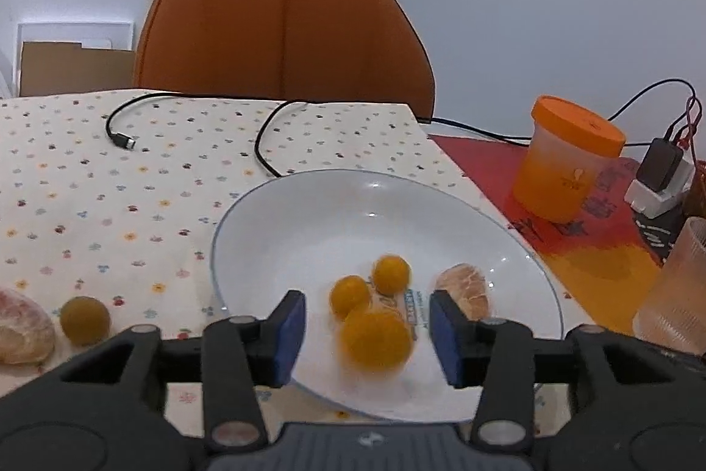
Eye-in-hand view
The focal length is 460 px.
> To correct an aim that landed on the small fruit @ [85, 318] when the orange @ [375, 338] was the target, which way in the image should it move, left or right?
A. left
B. right
B
> Would the small fruit @ [85, 318] have to shift right in the image to move horizontally toward the orange @ [375, 338]?
A. no
B. yes
B
